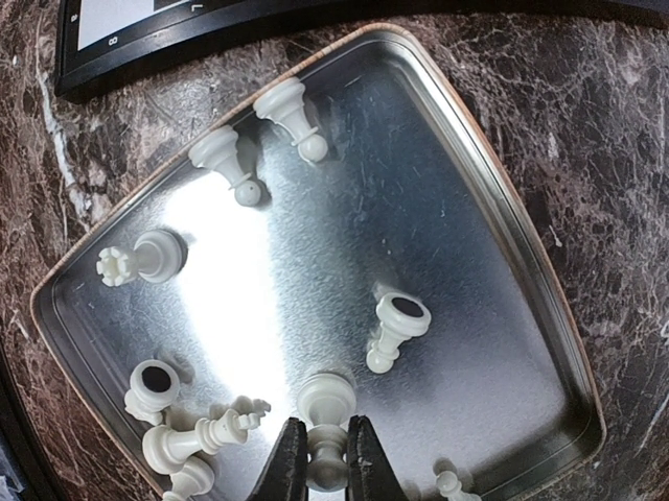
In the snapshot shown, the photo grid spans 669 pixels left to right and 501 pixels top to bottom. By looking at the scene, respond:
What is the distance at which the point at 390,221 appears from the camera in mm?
104

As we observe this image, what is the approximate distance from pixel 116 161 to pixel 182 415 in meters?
0.098

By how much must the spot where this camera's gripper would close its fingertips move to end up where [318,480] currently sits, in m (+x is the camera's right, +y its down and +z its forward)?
(-0.002, -0.001, -0.025)

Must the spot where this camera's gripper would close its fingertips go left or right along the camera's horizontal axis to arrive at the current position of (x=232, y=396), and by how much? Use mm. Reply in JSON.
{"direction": "left", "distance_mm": 33}

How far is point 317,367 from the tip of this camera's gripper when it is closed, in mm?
24

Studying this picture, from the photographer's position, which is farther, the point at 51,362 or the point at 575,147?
the point at 51,362

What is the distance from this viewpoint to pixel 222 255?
0.362ft

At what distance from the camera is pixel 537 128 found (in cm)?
9.6

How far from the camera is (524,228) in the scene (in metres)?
0.089

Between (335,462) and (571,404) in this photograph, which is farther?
(571,404)

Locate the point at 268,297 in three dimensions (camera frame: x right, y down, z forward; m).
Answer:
(-0.018, 0.015, 0.111)

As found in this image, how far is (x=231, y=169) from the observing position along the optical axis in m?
0.099

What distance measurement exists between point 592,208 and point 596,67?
52mm

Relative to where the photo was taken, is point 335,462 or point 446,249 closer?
point 335,462

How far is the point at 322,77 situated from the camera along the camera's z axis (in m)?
0.097

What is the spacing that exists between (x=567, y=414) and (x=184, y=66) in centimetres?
18.9

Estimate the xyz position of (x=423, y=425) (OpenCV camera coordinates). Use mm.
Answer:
(35, 61, 112)

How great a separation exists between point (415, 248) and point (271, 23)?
0.265 feet

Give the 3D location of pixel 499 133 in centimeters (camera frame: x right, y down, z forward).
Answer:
(5.4, -3.7, 9.8)

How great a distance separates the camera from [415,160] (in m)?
0.101

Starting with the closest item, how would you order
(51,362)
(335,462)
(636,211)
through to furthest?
(335,462) → (636,211) → (51,362)

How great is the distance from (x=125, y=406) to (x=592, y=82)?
8.45 inches

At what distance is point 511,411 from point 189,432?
116 mm

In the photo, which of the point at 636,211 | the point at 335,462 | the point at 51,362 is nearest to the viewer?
the point at 335,462

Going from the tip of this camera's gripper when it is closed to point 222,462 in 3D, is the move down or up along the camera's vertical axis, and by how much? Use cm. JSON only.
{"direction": "down", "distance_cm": 3.3}

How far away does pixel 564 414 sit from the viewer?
0.106 m

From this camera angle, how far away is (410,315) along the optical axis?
94 mm
